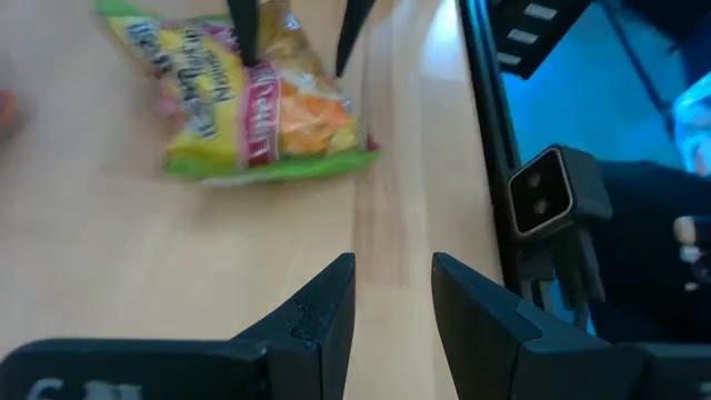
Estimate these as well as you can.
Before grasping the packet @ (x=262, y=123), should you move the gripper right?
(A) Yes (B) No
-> (B) No
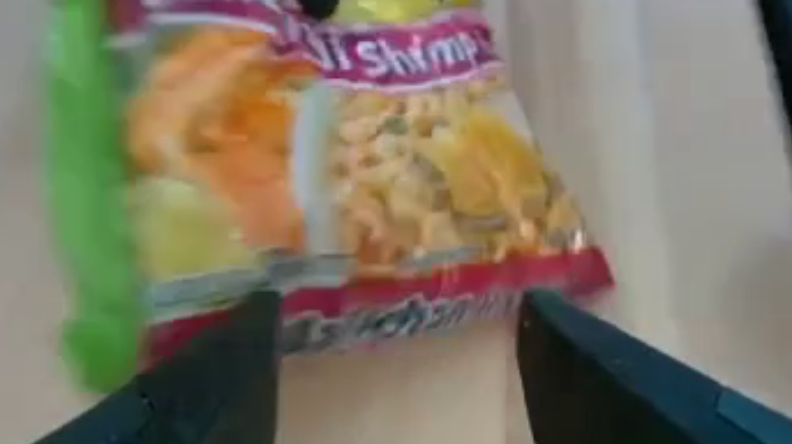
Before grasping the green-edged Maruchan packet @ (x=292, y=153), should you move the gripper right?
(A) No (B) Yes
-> (A) No
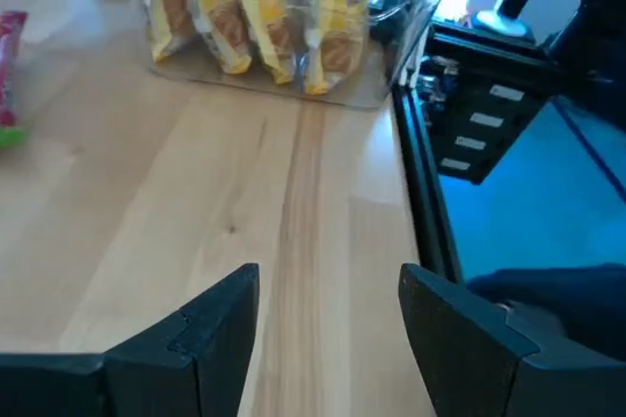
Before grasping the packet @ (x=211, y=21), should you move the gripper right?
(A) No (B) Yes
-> (A) No
